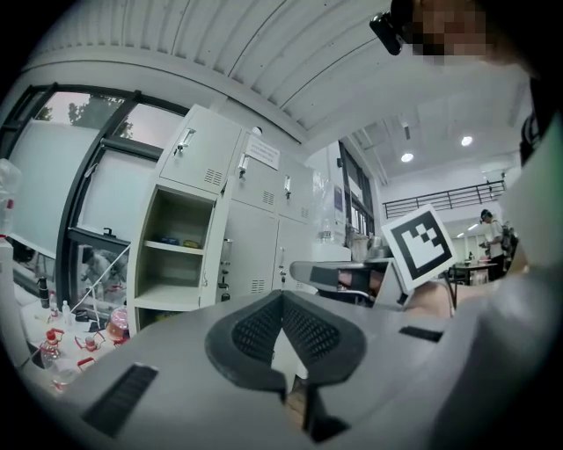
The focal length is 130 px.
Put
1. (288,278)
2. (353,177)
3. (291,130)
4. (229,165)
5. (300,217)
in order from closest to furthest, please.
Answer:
(229,165) < (288,278) < (300,217) < (291,130) < (353,177)

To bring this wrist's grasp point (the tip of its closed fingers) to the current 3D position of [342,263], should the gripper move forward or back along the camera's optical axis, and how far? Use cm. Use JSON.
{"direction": "forward", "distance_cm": 2.7}

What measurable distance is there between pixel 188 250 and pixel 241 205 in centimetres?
29.5

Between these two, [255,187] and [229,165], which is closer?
[229,165]

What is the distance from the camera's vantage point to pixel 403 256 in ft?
0.301

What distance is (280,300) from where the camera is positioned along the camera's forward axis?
97 mm

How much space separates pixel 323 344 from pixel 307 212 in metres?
0.863

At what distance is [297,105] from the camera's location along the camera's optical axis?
1.322 m

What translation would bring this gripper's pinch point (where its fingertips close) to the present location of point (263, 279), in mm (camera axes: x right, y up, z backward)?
(-90, -213, -508)

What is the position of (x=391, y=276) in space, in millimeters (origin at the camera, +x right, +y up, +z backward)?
(99, -46, -94)

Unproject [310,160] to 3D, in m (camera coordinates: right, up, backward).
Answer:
(0.460, 0.964, -1.856)

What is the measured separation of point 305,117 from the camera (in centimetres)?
148.9

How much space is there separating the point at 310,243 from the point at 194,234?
763 millimetres

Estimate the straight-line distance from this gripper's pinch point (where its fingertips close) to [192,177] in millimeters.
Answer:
568

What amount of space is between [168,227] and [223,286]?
2.161 ft

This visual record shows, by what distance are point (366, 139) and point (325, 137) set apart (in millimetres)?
3792

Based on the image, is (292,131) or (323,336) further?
(292,131)

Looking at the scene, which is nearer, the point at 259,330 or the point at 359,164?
the point at 259,330

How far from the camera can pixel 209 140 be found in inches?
20.66

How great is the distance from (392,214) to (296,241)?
21.680 ft

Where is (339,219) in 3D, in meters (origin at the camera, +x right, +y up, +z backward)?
(0.991, 0.088, -2.132)

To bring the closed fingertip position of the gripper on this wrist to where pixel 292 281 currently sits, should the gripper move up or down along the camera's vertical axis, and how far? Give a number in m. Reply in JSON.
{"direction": "down", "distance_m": 0.278}

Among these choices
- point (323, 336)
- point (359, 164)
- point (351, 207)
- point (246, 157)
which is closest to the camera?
point (323, 336)

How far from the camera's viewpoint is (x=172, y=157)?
1.380 ft

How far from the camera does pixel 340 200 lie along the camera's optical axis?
2.260 meters

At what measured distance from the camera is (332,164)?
2315 millimetres

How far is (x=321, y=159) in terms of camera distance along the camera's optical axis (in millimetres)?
2071
